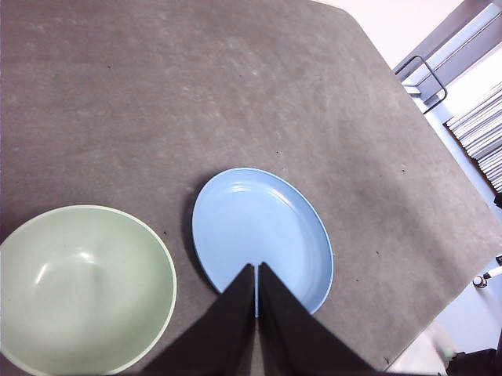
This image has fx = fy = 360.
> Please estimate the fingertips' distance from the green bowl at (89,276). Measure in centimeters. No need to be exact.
about 26 centimeters
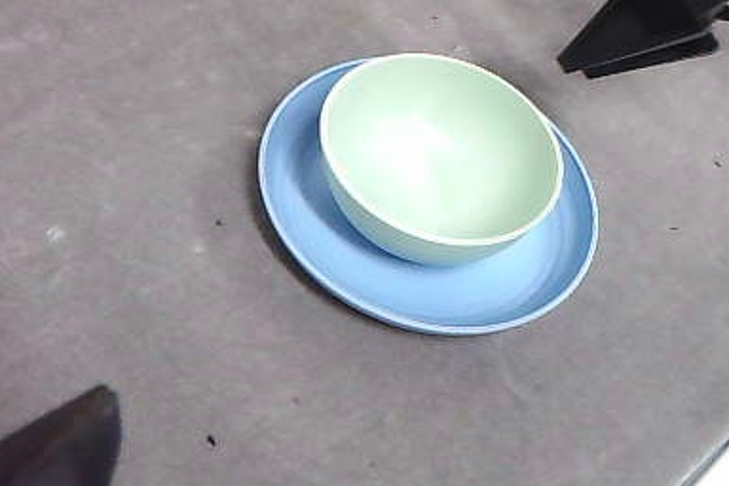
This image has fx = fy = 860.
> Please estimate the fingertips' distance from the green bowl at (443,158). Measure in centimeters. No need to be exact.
about 40 centimeters
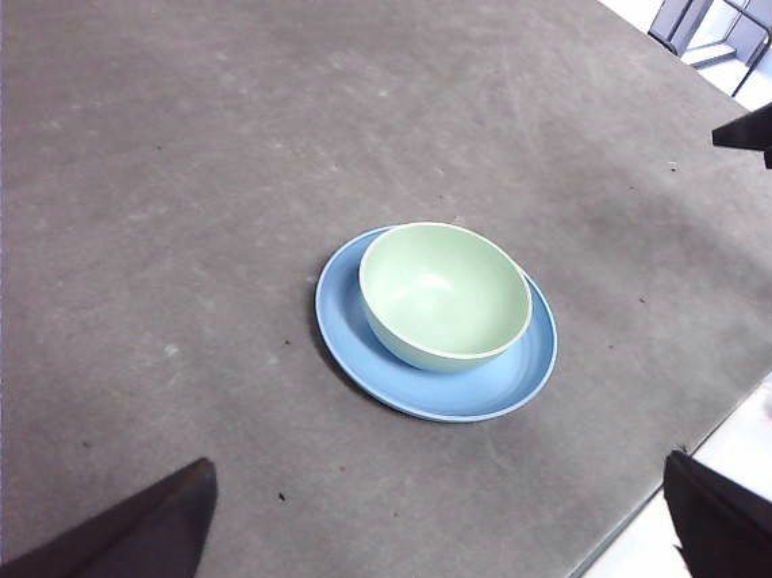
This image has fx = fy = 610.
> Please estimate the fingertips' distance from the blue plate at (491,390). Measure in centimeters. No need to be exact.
about 35 centimeters
